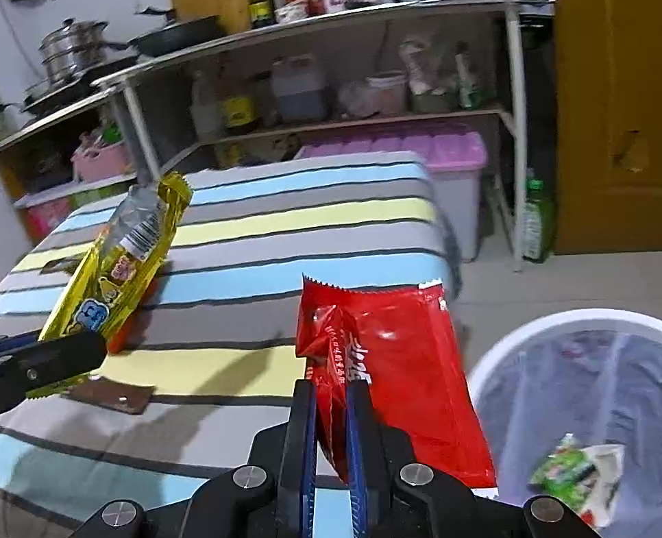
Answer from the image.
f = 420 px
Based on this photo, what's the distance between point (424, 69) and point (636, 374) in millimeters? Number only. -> 1020
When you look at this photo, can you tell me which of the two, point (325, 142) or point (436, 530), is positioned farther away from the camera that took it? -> point (325, 142)
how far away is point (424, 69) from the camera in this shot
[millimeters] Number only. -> 1077
